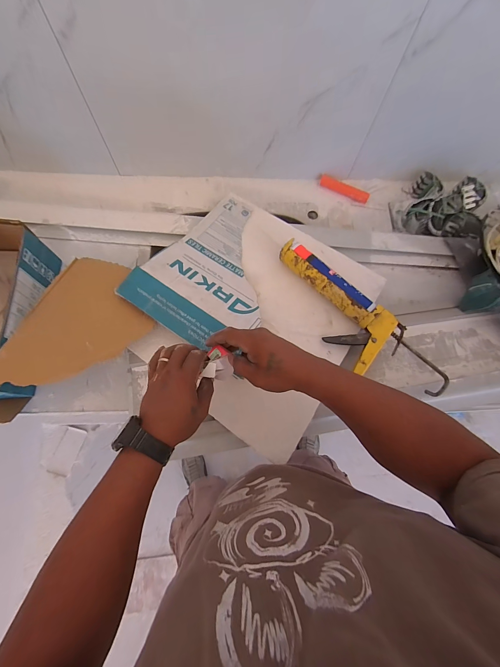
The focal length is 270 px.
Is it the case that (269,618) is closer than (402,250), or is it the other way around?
(269,618)

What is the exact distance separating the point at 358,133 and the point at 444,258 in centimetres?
35.9

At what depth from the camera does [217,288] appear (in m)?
0.554

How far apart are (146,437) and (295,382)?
0.196m

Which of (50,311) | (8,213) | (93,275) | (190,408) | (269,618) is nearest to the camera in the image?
(269,618)

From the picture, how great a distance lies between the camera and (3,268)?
21.30 inches

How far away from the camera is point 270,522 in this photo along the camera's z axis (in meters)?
0.309

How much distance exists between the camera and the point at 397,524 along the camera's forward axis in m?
0.259

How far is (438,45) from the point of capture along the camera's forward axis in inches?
30.61

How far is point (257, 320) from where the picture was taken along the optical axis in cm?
53.3

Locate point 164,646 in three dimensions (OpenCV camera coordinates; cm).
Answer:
(-6.3, 23.2, 20.4)

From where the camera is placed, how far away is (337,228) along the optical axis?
2.303ft

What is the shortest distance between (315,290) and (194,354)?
0.313 meters

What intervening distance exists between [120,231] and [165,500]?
3.763 ft

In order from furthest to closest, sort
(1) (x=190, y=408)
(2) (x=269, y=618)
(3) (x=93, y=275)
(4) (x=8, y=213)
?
1. (4) (x=8, y=213)
2. (3) (x=93, y=275)
3. (1) (x=190, y=408)
4. (2) (x=269, y=618)

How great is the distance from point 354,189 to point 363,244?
171mm

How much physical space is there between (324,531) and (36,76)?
2.864 feet

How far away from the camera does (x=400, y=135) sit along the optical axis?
931mm

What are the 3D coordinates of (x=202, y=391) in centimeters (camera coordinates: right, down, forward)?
(-6.7, 8.0, 38.5)

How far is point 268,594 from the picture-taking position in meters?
0.226

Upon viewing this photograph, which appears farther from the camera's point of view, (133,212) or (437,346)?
(133,212)

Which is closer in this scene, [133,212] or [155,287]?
[155,287]

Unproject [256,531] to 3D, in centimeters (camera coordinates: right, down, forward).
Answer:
(0.7, 21.6, 30.1)
